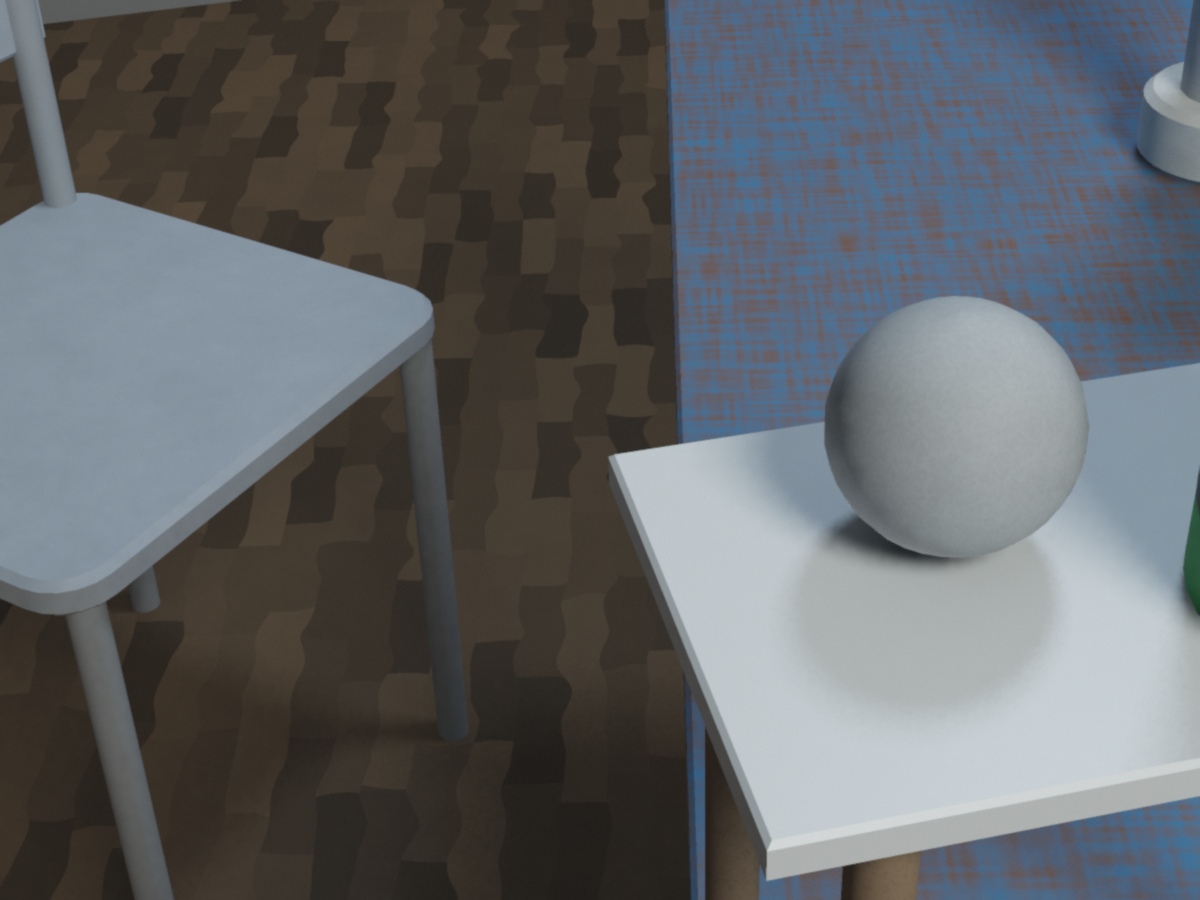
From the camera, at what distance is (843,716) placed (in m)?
0.297

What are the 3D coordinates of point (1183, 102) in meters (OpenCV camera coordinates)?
(0.278, -0.166, 0.933)

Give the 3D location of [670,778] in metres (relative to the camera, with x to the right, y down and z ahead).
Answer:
(0.064, 0.296, 1.763)

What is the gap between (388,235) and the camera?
2.609m

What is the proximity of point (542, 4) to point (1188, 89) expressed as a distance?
2.404 m

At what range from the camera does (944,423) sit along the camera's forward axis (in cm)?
30.1

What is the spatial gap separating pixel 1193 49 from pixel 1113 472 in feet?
2.096

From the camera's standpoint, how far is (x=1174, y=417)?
36.0 cm

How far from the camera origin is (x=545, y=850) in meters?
1.696

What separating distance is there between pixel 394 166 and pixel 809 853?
2558 millimetres

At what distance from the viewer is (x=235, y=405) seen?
1.449m

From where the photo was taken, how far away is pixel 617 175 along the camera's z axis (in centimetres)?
273.1

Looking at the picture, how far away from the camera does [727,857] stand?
1.318 ft

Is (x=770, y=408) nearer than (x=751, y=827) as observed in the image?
No

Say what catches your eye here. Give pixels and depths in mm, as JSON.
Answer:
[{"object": "ball", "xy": [956, 427], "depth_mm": 300}]

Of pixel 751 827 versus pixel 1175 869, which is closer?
pixel 751 827

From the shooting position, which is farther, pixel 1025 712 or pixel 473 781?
pixel 473 781

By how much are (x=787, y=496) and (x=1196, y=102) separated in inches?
26.12
